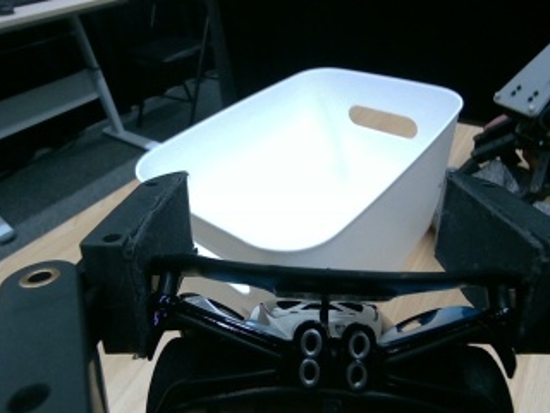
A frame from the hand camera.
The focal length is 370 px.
Depth estimate for the bin near (389,233), please. (Unit: inches) Answer in JSON.
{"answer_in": 11.4}
Which one is more distant from the lens: the surface at (282,388) or the surface at (501,167)? Answer in JSON.
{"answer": "surface at (501,167)"}
Please tell me the depth of the surface at (136,129) as seen from the camera. (Unit: inches) Answer in JSON.
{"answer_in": 86.9}
Distance of the bin near (389,233) relative to the surface at (501,167), in inches? Answer in JSON.
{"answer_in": 8.6}
Which has the larger distance to the camera, the surface at (81,31) or the surface at (52,138)? Answer in JSON.
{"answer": "surface at (52,138)"}
Looking at this photo, what's the depth of the surface at (198,322), in inches? Answer in JSON.
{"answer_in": 3.2}
how far away is the surface at (146,205) from the camera in this shot
(Unit: inches) Answer in JSON.
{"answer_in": 3.4}
Any idea how far the surface at (52,138) is from the surface at (146,205), in inches? Answer in JSON.
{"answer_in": 94.0}
